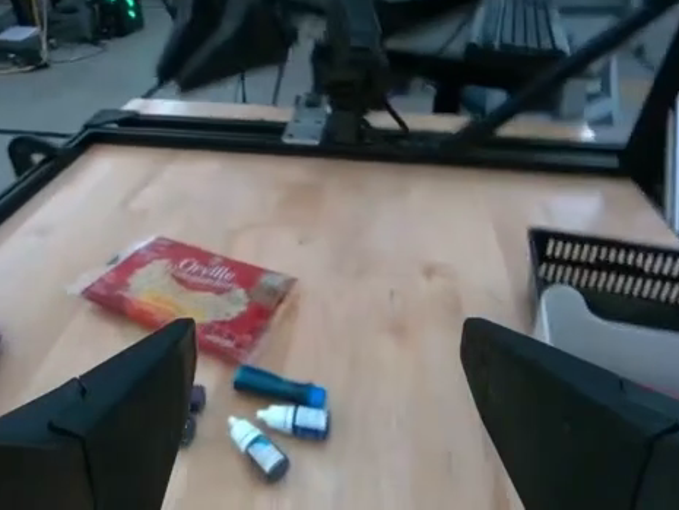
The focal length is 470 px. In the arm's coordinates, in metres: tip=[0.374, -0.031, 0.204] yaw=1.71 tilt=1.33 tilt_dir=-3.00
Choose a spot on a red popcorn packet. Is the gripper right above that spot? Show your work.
Red popcorn packet: pixel (168, 281)
Going straight down, the gripper lands: below the image
Gap right in the image ≈ -0.112 m
Gap up in the image ≈ 0.251 m
Image right, in the arm's axes = (cos(yaw), sin(yaw)) = (cos(1.71), sin(1.71)) = (-0.139, 0.990)
Image up, in the arm's axes = (-sin(yaw), cos(yaw)) = (-0.990, -0.139)
Move = gap right × image right + gap up × image up = -0.112 × (-0.139, 0.990) + 0.251 × (-0.990, -0.139) = (-0.233, -0.146) m
Goal = tip + move = (0.374, -0.031) + (-0.233, -0.146) = (0.141, -0.177) m
Length of the move = √((-0.233)² + (-0.146)²) = 0.275 m
Lined up (within 0.02 m)? 0.275 ≥ 0.02, so no
